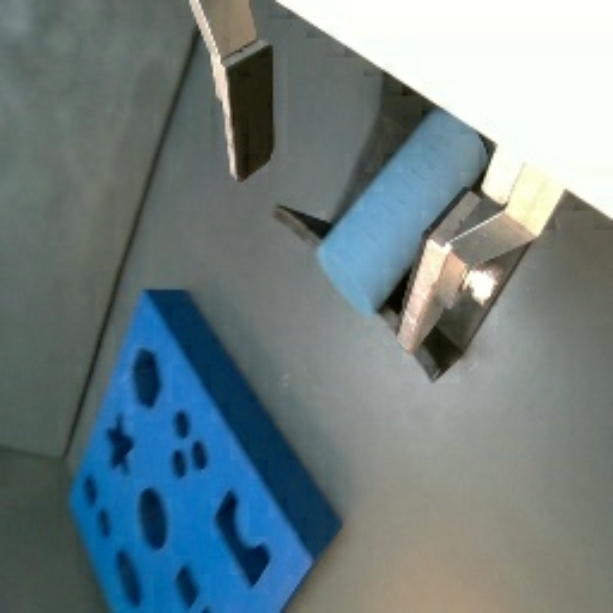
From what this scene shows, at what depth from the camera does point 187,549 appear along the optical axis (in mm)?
318

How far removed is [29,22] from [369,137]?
318 mm

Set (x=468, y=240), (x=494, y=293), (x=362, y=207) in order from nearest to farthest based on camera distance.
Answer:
(x=468, y=240), (x=362, y=207), (x=494, y=293)

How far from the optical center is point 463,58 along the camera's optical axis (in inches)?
2.63

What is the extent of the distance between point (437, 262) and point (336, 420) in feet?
0.672

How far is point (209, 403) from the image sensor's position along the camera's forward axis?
0.300 m

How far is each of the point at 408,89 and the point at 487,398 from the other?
157 millimetres

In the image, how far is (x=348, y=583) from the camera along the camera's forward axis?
11.55 inches

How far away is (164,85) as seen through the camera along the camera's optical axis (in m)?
0.372

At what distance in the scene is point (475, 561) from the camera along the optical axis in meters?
0.244

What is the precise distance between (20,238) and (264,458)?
33.1 cm

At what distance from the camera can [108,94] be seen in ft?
1.205

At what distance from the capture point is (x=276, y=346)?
0.326 metres

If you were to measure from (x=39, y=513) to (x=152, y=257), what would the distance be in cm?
29.1

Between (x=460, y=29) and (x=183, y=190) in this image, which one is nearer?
(x=460, y=29)

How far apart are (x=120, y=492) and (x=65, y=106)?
290mm

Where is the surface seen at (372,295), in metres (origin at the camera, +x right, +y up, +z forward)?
(0.038, 0.005, 0.194)

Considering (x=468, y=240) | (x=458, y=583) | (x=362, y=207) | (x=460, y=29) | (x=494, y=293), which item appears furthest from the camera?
(x=458, y=583)

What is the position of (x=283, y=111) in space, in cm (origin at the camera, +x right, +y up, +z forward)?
(-1.3, 12.6, 31.7)

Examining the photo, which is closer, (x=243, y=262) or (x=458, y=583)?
(x=458, y=583)

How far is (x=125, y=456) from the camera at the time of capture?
387mm

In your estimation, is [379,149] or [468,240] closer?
[468,240]

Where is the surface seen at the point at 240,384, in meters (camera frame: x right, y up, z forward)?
(-0.052, -0.051, 0.337)
